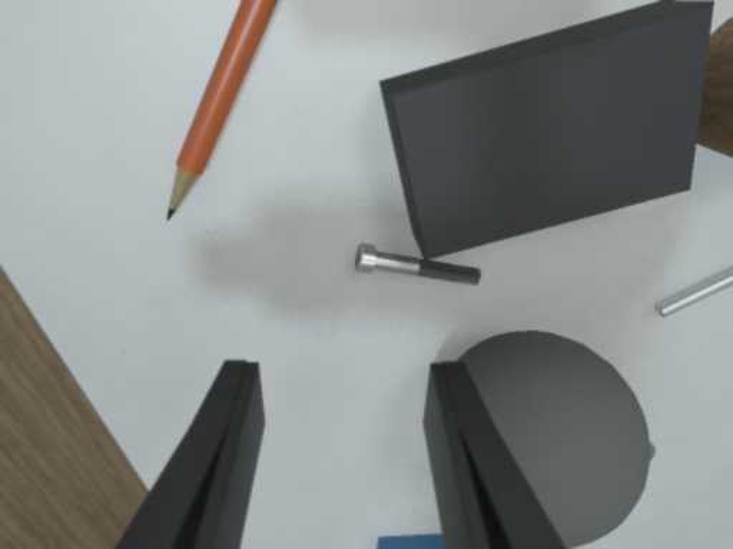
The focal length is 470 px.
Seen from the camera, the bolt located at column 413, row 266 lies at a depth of 144 millimeters.
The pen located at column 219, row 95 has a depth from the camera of 114 millimeters.
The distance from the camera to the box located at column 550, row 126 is 113 millimeters.
